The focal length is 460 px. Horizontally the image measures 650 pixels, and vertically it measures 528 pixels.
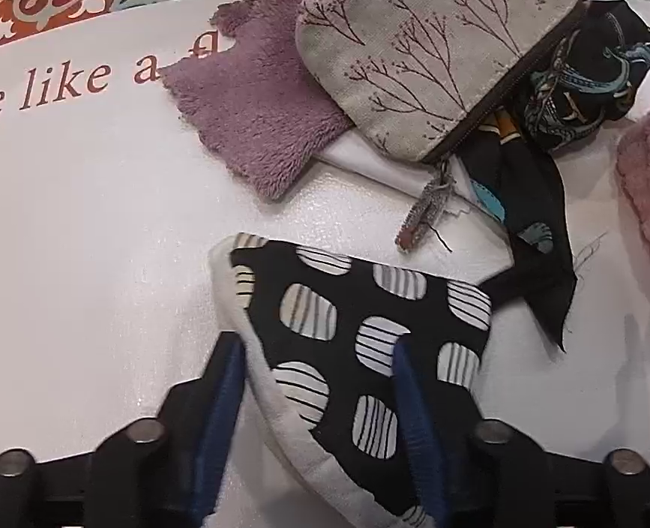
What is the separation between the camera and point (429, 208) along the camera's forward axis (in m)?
0.164

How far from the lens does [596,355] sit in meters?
0.155

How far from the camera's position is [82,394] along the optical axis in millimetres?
153

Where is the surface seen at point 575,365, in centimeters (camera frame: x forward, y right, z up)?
(15.5, 9.5, -4.0)

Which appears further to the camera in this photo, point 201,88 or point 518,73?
point 201,88

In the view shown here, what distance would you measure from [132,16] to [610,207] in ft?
0.819

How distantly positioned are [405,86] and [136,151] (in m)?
0.112

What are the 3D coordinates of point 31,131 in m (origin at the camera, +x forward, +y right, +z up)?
(0.183, -0.141, 0.061)

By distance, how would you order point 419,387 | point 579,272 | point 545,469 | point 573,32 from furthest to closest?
1. point 579,272
2. point 573,32
3. point 419,387
4. point 545,469

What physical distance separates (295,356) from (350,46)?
10.7cm

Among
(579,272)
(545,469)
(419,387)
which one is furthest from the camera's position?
(579,272)

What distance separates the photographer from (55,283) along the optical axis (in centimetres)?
16.4

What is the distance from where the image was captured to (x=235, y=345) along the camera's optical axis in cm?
11.3

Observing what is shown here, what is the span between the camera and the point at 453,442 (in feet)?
0.262

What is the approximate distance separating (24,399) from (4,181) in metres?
0.101

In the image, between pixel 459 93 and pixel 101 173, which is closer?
pixel 459 93

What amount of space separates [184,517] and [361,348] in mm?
69

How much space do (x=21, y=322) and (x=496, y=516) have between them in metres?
0.181

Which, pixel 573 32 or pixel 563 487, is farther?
pixel 573 32

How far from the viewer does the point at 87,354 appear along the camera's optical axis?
6.17 inches

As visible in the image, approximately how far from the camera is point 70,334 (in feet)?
0.520

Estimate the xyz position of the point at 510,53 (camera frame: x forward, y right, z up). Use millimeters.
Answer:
(142, 66, 74)

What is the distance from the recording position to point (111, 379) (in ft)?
0.507
